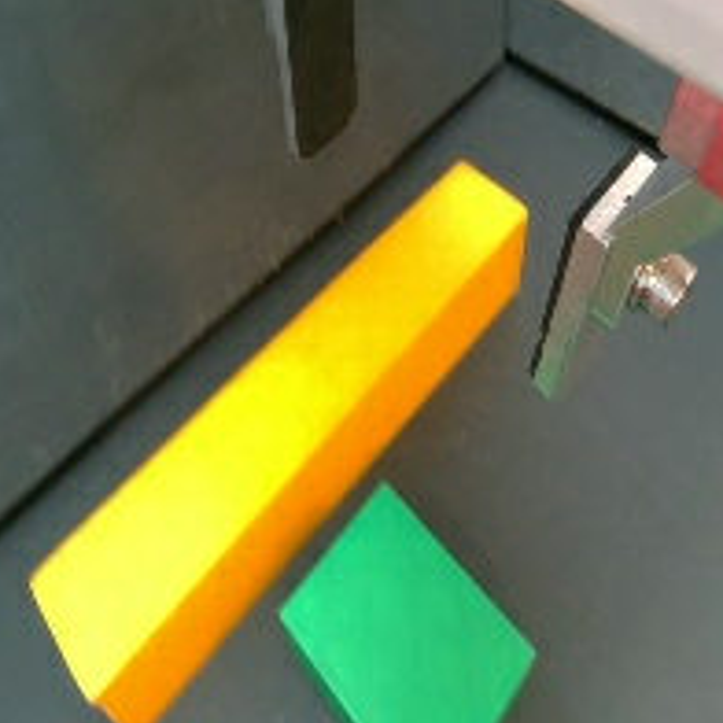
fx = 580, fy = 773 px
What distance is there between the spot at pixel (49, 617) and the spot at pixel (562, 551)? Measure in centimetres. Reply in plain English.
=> The distance separating the spot at pixel (49, 617) and the spot at pixel (562, 551) is roughly 16.4 cm.
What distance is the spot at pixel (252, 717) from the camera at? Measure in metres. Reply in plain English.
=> Measured from the camera, the spot at pixel (252, 717) is 0.186 m away.
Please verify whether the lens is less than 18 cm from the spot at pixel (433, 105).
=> no
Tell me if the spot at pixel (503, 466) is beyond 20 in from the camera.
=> no
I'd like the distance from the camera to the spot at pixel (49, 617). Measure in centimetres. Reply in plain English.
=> The distance from the camera to the spot at pixel (49, 617) is 16.8 cm.
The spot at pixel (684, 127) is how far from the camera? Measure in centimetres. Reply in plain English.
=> The camera sees the spot at pixel (684, 127) at a depth of 9.5 cm.
